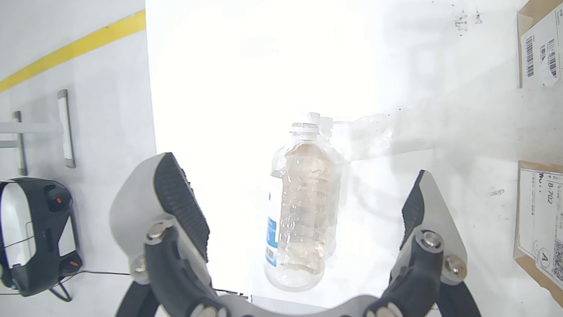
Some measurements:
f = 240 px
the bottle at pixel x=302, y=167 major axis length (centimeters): 19.5
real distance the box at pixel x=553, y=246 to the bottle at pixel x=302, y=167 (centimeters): 22.6
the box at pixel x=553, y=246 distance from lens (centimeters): 15.4
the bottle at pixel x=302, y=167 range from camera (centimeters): 28.0
